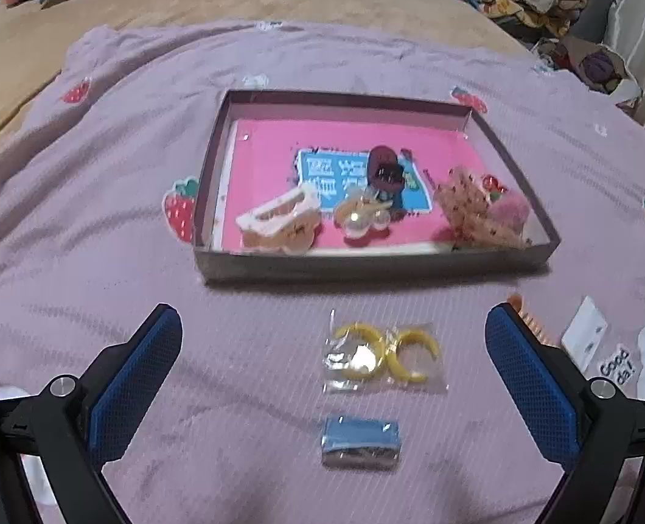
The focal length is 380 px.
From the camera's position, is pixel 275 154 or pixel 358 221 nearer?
pixel 358 221

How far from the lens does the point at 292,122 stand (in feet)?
1.33

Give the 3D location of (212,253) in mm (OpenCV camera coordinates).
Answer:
(-74, -5, 245)

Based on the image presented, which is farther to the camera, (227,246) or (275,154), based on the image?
(275,154)

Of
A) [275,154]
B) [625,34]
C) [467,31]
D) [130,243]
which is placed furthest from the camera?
[625,34]

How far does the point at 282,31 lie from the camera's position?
55.1cm

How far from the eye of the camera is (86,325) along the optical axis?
0.736 ft

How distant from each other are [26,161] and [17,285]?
0.15m

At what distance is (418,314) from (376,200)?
0.329 ft

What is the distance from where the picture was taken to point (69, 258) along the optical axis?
26.4cm

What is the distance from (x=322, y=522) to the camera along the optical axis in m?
0.18

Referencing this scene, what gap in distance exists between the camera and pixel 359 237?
0.30 m

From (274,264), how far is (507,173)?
274mm

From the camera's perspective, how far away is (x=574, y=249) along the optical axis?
1.082ft

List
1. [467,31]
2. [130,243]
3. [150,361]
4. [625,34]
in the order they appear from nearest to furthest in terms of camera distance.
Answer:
[150,361] < [130,243] < [467,31] < [625,34]

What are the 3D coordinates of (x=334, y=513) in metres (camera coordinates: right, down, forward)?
(0.006, 0.151, 0.186)

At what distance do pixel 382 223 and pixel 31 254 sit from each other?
1.029 feet

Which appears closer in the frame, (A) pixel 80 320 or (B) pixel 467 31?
(A) pixel 80 320

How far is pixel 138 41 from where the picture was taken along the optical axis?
0.48m

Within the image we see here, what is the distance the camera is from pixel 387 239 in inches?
12.39

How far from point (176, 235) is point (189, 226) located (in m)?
0.01

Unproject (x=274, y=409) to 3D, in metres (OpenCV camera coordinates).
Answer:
(-0.030, 0.093, 0.222)

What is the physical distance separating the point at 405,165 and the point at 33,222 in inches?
14.98
